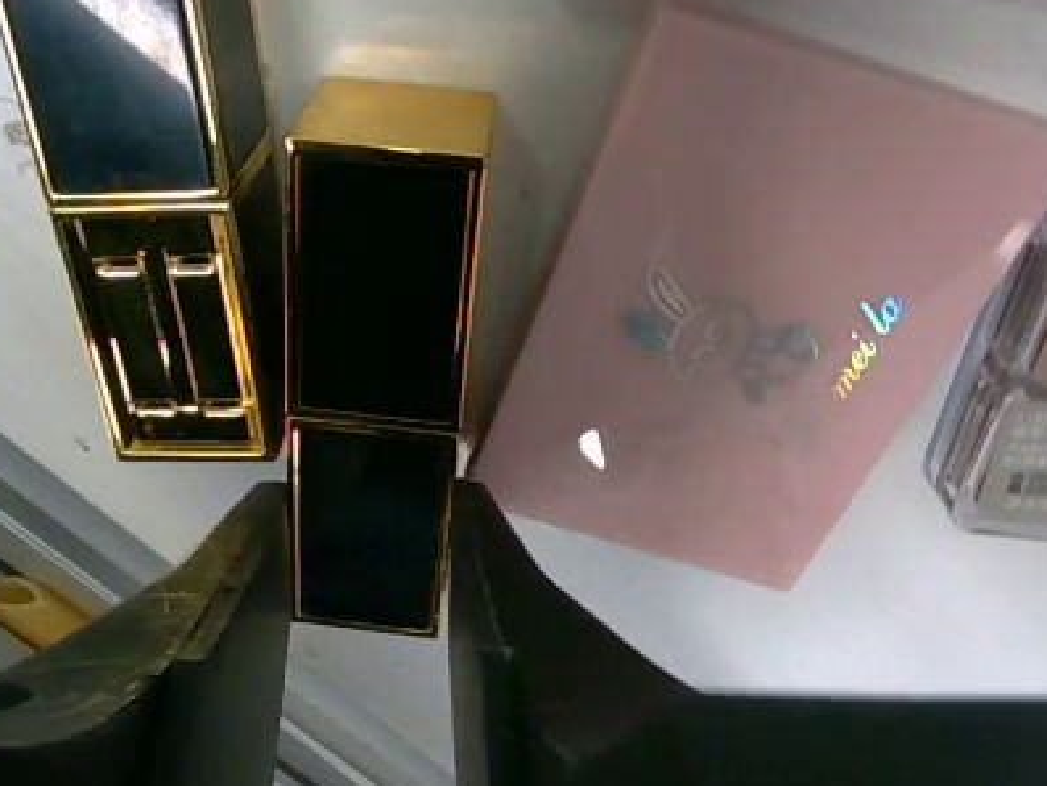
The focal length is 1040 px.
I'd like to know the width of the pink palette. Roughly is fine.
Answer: roughly 5 centimetres
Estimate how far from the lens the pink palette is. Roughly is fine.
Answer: roughly 12 centimetres
